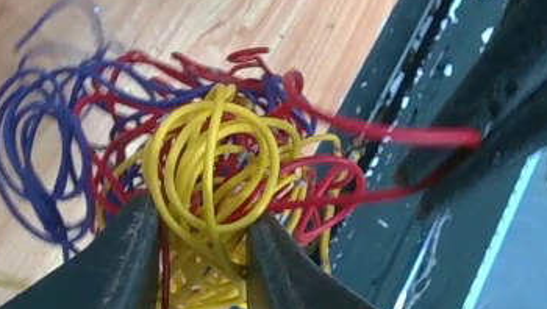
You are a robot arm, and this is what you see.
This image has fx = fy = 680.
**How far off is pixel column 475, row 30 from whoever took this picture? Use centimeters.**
44 centimeters

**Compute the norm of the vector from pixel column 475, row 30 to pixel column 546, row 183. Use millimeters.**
125 millimeters

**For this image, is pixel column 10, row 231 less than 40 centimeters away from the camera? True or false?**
true

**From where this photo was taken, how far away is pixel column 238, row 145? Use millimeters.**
143 millimeters

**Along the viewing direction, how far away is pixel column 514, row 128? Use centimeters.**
11 centimeters

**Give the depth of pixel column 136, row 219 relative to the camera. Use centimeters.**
13 centimeters

